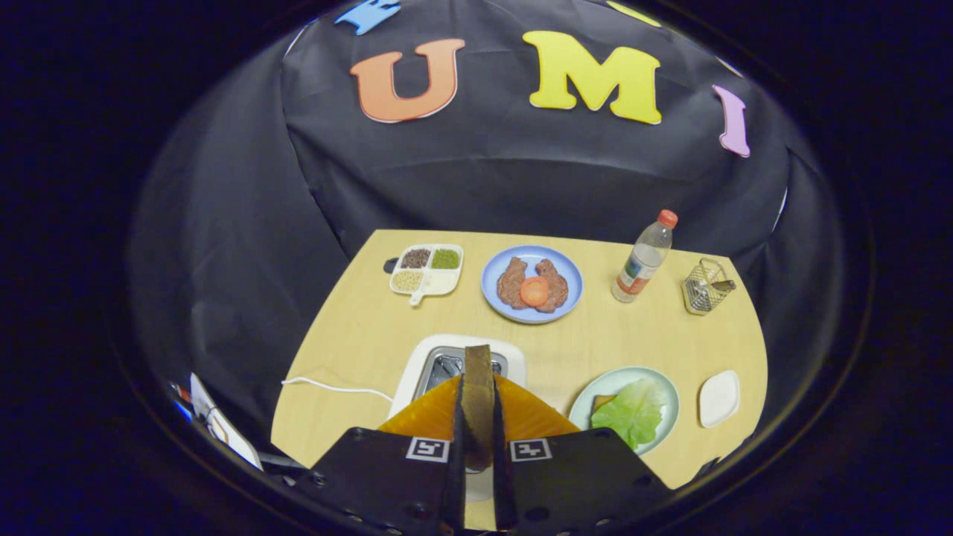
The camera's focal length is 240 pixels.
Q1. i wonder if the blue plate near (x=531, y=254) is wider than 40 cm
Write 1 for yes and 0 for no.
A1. 0

